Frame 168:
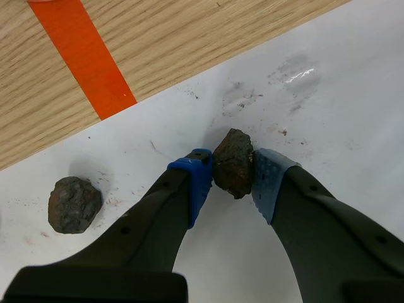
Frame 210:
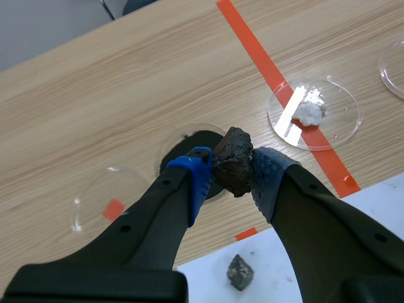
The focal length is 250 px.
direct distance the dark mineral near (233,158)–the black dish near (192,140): 158 mm.
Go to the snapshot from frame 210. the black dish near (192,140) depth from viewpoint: 275 mm.
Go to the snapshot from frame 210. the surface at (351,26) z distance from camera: 299 mm.
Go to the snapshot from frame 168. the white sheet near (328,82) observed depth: 102 mm.
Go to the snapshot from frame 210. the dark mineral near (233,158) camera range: 121 mm.
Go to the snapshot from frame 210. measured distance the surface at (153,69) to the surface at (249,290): 285 mm.
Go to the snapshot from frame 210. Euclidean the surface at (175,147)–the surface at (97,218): 112 mm.
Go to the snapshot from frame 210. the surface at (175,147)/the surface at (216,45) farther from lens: The surface at (216,45).
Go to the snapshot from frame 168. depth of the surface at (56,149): 123 mm.
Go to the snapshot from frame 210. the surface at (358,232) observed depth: 70 mm.
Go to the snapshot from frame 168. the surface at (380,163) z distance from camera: 114 mm.
